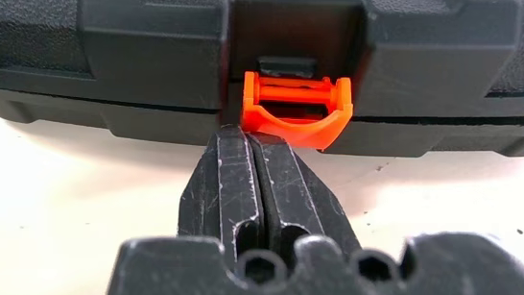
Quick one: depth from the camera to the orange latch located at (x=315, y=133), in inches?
3.7
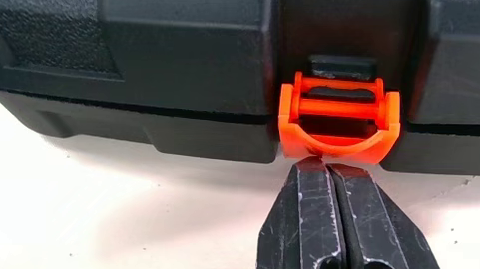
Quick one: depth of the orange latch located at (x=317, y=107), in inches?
3.5
